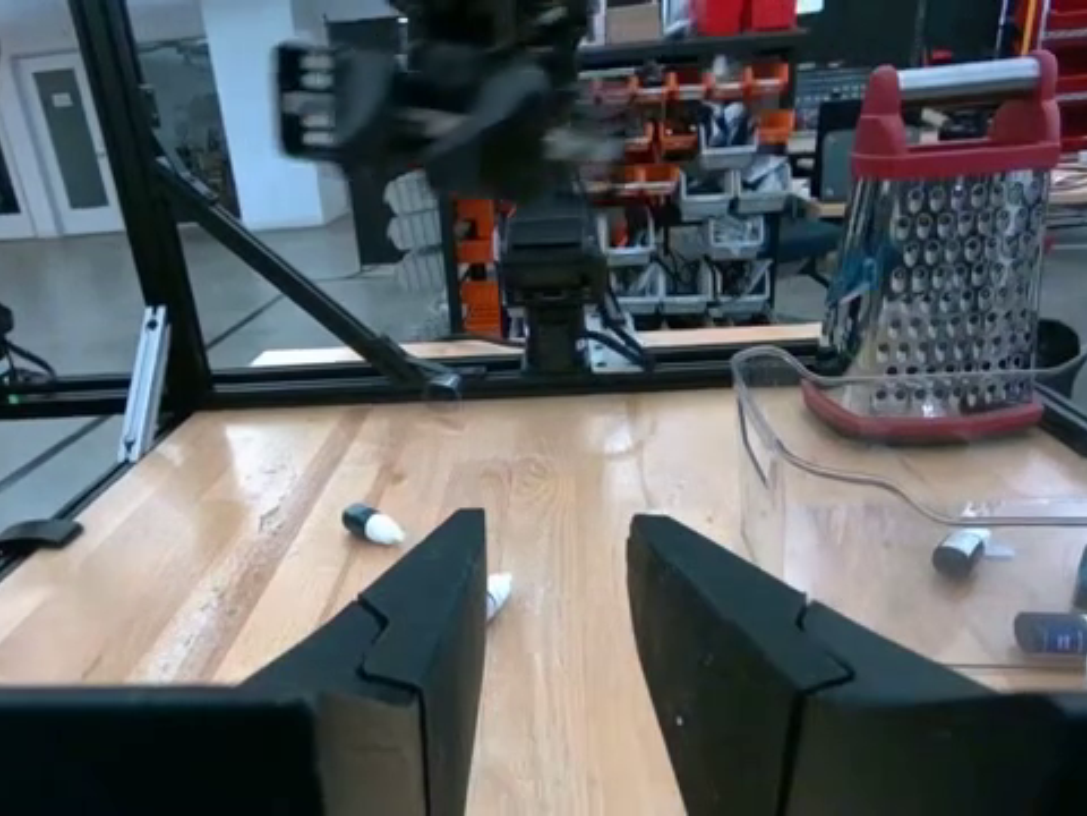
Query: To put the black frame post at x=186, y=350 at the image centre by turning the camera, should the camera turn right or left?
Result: Left.
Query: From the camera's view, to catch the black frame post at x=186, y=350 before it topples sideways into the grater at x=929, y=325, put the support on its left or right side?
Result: Right.
